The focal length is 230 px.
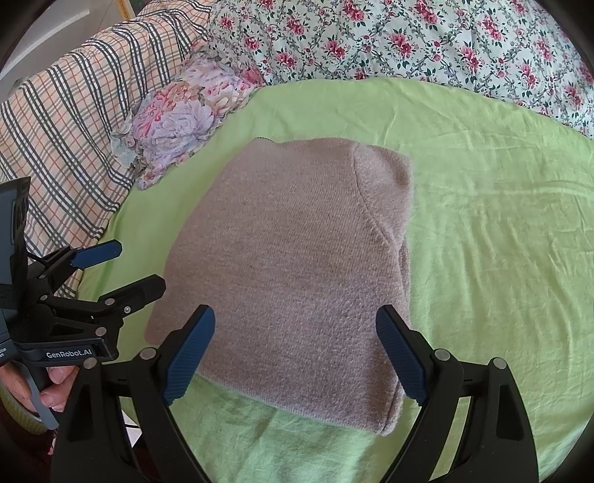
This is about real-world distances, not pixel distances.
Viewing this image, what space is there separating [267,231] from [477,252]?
0.211 meters

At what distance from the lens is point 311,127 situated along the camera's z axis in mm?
360

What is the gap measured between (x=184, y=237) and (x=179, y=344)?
0.169m

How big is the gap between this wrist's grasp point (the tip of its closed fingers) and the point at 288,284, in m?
0.046

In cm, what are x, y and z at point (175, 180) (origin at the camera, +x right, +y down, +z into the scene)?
(-24.8, -14.3, 41.9)

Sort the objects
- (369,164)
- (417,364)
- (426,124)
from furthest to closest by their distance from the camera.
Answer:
(426,124)
(369,164)
(417,364)

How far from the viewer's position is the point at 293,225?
0.662 ft

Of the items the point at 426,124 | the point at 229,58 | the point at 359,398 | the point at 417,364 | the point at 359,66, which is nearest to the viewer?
the point at 417,364

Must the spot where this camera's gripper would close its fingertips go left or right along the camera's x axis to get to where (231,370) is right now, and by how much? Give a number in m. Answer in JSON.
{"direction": "left", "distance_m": 0.047}

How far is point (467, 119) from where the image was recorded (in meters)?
0.257

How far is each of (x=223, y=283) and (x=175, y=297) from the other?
0.055 m

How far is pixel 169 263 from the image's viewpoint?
215 millimetres

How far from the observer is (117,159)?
16.76 inches

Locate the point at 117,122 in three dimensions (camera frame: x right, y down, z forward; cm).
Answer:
(-45.8, -32.6, 39.1)

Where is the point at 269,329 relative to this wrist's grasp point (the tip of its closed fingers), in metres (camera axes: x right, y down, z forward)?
(-0.019, 0.022, 0.029)

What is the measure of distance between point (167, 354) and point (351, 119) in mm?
398

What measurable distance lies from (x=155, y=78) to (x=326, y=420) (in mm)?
763

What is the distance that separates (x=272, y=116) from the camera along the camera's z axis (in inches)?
16.89

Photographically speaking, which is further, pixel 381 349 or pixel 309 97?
pixel 309 97

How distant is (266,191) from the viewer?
229mm

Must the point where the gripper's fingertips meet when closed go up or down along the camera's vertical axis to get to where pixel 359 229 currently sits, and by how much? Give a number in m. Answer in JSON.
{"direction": "up", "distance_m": 0.052}

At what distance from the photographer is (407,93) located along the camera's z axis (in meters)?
0.315

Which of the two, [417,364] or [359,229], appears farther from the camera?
[359,229]

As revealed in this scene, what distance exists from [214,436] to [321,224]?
0.208 metres

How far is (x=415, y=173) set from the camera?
0.254 meters

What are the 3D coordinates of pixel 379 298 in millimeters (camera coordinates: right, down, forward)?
(58, 34, 148)

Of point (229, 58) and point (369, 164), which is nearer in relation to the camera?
point (369, 164)
